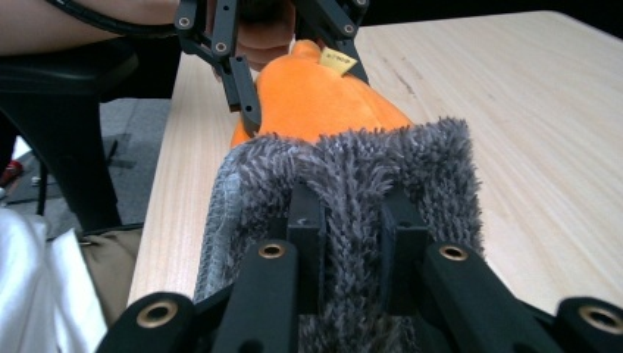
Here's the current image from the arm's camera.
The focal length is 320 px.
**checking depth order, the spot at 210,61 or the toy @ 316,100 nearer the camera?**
The toy @ 316,100.

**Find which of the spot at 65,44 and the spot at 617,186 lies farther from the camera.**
The spot at 65,44.

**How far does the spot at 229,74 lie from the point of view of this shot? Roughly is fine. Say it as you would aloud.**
Sixteen centimetres.

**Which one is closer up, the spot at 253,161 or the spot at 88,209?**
The spot at 253,161.

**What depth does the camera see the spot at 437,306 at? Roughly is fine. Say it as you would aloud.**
Six centimetres.

